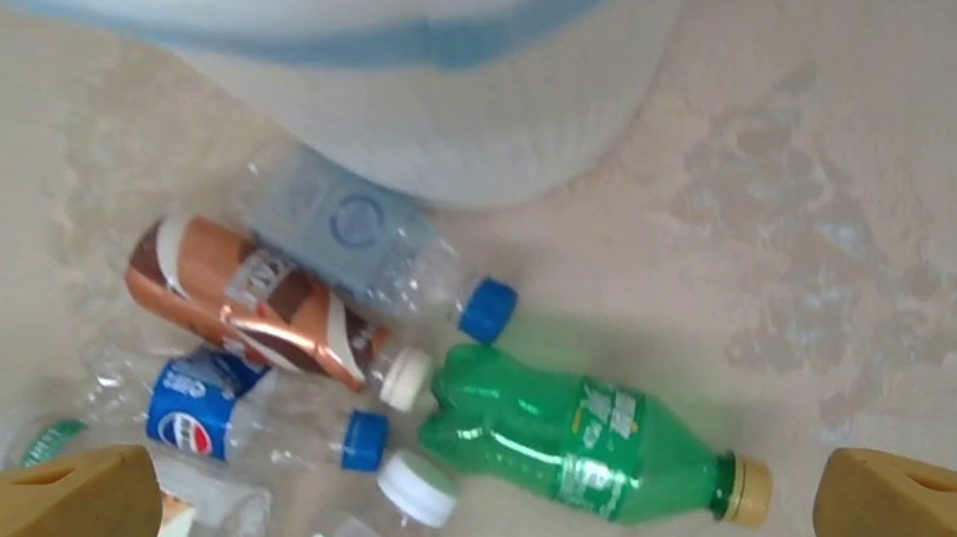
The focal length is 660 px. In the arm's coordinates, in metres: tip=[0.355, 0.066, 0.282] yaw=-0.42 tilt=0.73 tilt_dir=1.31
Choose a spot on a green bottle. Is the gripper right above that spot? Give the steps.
Green bottle: pixel (561, 448)
Going straight down, the gripper lands at: (554, 433)
Error right in the picture ≈ 0.003 m
Error up in the picture ≈ -0.006 m
Picture right, in the arm's axes = (cos(yaw), sin(yaw)) = (cos(-0.42), sin(-0.42)) = (0.913, -0.408)
Picture up, in the arm's axes = (-sin(yaw), cos(yaw)) = (0.408, 0.913)
Move = error right · picture right + error up · picture up = 0.003 · (0.913, -0.408) + (-0.006) · (0.408, 0.913) = (0.000, -0.007) m
Goal = tip + move = (0.355, 0.066) + (0.000, -0.007) = (0.355, 0.059) m
Length of the move = √(0.000² + (-0.007)²) = 0.007 m
Lined up (within 0.02 m)? 0.007 < 0.02, so yes
